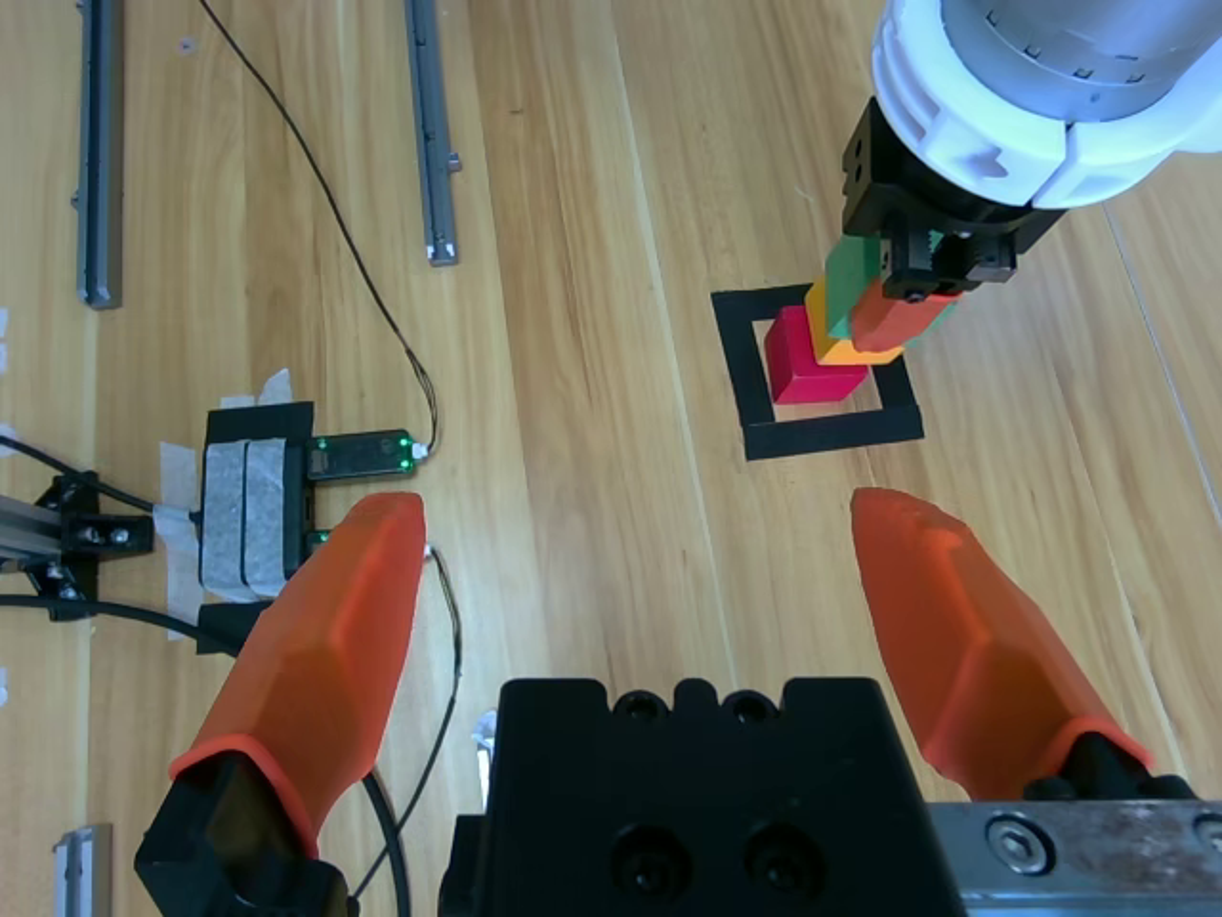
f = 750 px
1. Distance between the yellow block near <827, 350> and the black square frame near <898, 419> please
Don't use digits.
three inches
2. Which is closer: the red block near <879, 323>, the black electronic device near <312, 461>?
the red block
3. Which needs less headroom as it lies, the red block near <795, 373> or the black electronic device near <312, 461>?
the black electronic device
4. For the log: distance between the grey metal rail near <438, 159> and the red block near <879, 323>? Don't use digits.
eleven inches
